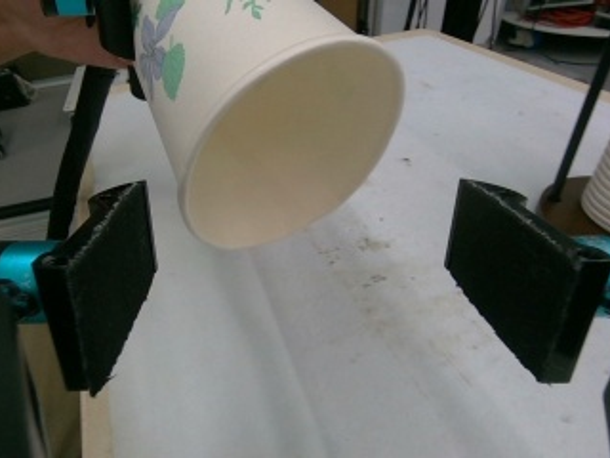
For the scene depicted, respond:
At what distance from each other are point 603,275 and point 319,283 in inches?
7.47

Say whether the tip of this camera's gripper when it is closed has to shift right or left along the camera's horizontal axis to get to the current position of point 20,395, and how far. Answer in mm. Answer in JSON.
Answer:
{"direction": "left", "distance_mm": 33}

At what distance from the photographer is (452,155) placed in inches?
14.59

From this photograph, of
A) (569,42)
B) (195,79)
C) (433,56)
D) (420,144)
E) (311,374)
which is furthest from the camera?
(569,42)

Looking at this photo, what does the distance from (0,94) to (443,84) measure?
97.10 inches

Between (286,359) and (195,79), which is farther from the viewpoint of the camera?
(286,359)

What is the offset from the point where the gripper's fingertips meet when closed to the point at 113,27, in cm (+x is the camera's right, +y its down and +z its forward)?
(-5.5, -6.6, 0.5)

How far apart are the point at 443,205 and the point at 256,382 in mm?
192

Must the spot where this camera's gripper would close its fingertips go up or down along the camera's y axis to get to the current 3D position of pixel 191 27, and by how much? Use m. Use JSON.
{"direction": "up", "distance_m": 0.055}

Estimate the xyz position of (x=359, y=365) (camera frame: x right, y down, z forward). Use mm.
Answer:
(27, 69, 212)

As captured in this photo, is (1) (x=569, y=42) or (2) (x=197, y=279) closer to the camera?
(2) (x=197, y=279)

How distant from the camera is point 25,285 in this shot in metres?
0.074

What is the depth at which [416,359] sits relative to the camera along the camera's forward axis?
0.706ft

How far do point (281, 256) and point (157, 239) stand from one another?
0.092m

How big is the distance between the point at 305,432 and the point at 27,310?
14.6cm

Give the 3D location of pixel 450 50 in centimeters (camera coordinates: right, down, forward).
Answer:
(20.0, -24.6, 58.9)

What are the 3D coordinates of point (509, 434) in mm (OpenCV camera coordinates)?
(88, 89, 188)

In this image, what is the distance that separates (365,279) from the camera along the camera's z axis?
257mm

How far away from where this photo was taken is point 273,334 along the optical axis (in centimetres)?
22.6

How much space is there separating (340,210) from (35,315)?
0.252 metres

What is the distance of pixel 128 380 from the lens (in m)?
0.204

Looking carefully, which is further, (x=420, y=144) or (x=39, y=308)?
(x=420, y=144)

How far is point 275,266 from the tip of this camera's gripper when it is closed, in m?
0.157

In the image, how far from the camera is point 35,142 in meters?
1.840

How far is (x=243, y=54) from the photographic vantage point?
8.9 cm

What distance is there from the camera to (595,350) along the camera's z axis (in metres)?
0.221

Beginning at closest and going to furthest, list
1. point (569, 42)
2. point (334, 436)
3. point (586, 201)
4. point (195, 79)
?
1. point (195, 79)
2. point (334, 436)
3. point (586, 201)
4. point (569, 42)
